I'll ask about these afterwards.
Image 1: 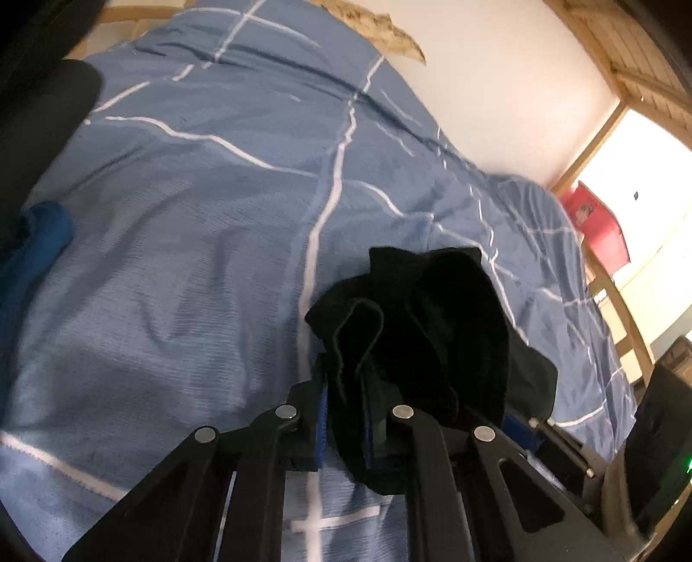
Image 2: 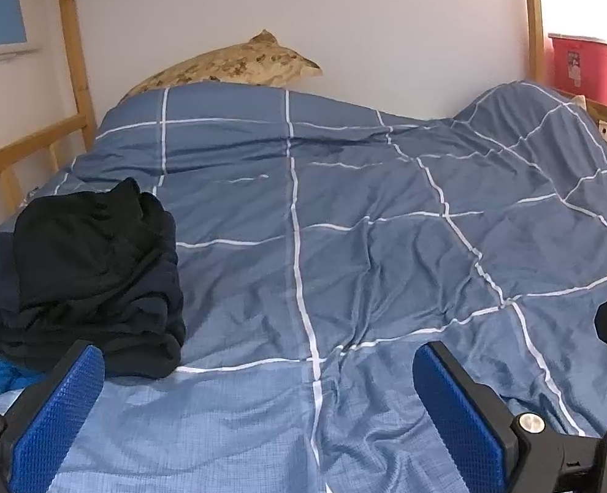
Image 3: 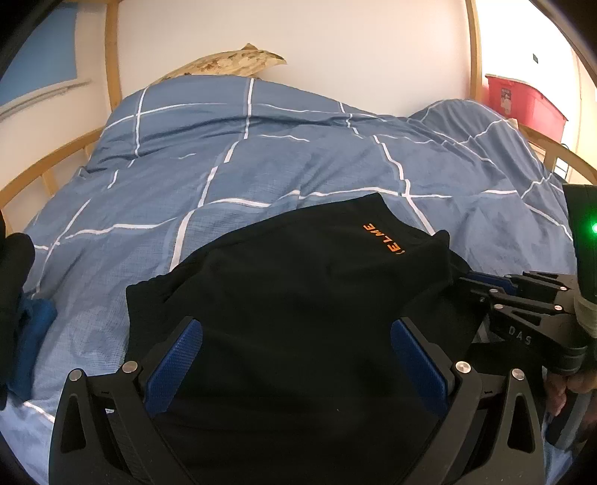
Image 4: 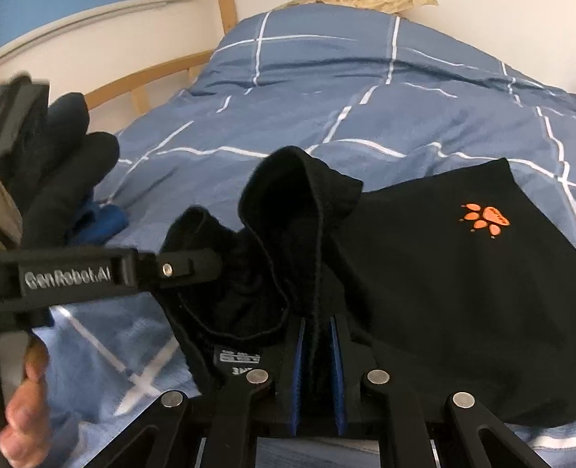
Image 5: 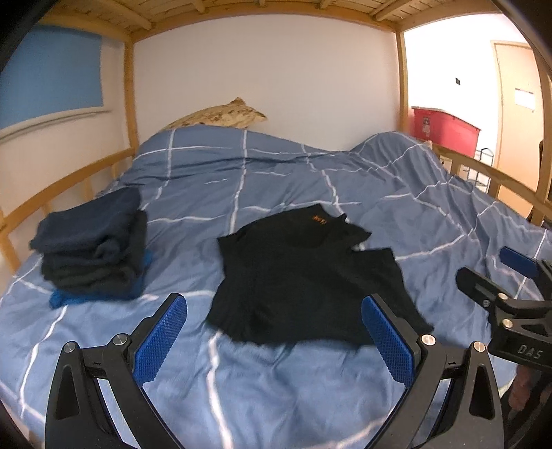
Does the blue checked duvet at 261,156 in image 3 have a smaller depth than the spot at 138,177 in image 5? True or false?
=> True.
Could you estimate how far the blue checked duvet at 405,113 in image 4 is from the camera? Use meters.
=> 0.332 m.
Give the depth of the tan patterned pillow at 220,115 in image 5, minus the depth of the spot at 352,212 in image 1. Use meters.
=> 0.632 m.
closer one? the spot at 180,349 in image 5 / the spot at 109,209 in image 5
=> The spot at 180,349 in image 5.
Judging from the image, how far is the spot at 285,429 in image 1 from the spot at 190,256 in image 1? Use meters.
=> 0.123 m.
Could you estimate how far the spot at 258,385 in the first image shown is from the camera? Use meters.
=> 0.125 m.
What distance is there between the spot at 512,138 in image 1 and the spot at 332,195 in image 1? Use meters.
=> 1.147 m.
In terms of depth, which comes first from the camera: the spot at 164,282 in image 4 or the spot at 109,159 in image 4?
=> The spot at 164,282 in image 4.
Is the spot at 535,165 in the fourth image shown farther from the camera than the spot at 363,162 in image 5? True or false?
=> False.
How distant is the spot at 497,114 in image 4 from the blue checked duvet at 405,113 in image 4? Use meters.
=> 0.153 m.
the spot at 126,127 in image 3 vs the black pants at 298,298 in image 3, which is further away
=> The spot at 126,127 in image 3.
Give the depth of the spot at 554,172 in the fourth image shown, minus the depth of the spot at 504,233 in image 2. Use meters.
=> -0.421 m.
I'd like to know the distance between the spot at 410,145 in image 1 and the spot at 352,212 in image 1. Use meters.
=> 0.391 m.
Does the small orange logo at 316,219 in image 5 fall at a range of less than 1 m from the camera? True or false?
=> True.
